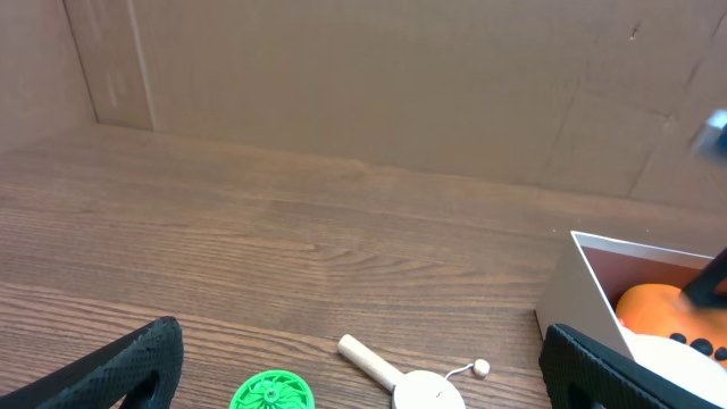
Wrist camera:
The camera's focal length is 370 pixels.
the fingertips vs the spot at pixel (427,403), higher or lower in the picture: higher
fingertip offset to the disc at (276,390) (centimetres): 5.5 left / 13.5 down / 8.7 forward
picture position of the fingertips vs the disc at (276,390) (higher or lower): higher
